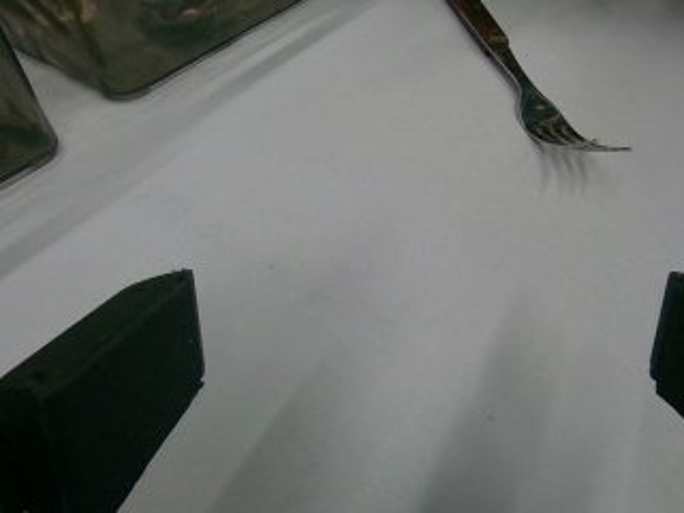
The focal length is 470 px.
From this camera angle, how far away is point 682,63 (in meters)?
0.27

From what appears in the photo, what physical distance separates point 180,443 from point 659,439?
13.4 cm

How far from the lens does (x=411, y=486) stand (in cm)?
11.8

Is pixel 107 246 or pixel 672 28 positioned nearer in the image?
pixel 107 246

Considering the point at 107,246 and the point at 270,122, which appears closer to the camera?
the point at 107,246

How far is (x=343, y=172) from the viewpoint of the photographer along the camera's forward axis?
18.5 centimetres

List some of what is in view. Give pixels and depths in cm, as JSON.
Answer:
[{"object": "fork", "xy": [541, 101], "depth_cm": 21.6}]

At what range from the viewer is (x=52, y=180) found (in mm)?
173

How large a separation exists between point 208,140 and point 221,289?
72 mm

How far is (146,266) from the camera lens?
15.4 cm

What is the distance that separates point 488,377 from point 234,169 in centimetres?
11.9

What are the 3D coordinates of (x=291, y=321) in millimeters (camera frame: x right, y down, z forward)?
(-15, 20, 145)

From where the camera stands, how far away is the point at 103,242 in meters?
0.16

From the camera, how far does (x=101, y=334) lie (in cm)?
6.7

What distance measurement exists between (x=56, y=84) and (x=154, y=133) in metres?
0.05

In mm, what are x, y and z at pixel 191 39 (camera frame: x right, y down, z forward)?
(-66, -96, 212)

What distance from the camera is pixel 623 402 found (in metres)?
0.13

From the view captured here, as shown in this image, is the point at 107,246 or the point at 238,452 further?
the point at 107,246
